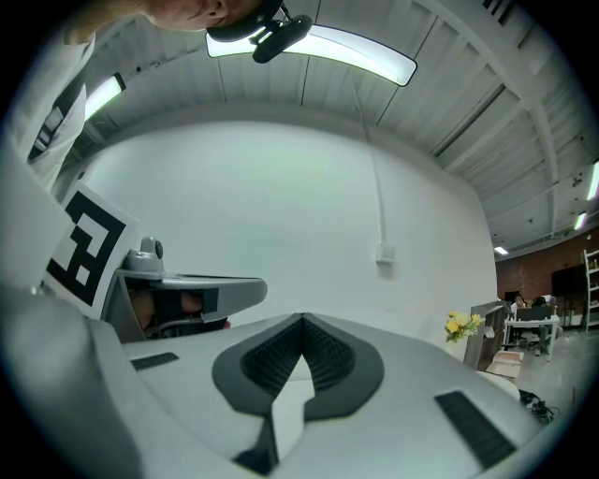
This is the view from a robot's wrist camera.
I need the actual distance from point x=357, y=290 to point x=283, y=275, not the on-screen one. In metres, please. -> About 0.324 metres.
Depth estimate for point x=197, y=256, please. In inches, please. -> 20.6 inches, roughly.
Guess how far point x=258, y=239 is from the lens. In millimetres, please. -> 580 millimetres, roughly.
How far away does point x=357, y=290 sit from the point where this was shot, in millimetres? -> 575 millimetres or so.
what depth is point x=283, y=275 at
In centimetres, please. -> 55.3 centimetres, roughly.
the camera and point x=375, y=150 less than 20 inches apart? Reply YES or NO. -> NO
